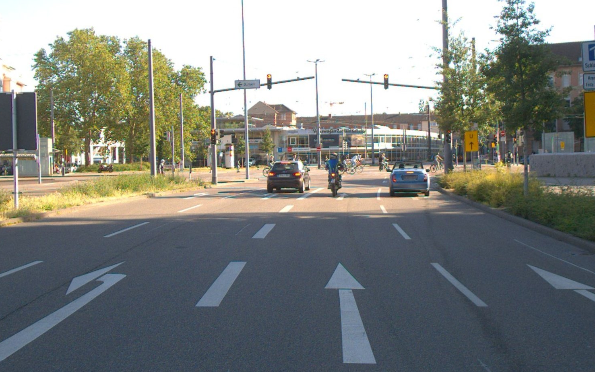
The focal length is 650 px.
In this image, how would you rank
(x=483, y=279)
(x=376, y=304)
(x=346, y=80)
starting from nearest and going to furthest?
(x=376, y=304) → (x=483, y=279) → (x=346, y=80)

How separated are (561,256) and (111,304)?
7.18m

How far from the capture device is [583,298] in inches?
294

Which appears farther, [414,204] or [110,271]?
[414,204]

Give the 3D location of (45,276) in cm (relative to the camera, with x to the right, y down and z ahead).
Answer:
(-341, 117, 881)

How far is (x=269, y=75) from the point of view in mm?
38037

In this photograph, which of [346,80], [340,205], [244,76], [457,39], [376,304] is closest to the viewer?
[376,304]

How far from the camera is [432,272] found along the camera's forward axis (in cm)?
906

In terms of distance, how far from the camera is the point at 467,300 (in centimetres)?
730

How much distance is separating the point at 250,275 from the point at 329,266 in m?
1.29

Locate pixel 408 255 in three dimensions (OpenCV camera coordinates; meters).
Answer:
(1.79, 1.07, 10.64)

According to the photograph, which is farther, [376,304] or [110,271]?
[110,271]

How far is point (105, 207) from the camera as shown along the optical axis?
67.4ft

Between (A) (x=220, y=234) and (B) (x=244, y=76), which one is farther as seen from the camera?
(B) (x=244, y=76)

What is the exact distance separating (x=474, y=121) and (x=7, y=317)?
83.5 ft

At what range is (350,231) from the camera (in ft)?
46.6

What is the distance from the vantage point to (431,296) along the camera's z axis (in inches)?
293

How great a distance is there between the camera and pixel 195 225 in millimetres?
15195

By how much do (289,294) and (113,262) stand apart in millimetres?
3629

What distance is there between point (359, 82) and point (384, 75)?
1520 millimetres

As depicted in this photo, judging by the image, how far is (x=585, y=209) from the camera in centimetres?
1379

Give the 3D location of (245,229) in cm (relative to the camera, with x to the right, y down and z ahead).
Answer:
(-116, 92, 1449)

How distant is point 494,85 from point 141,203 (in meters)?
12.3
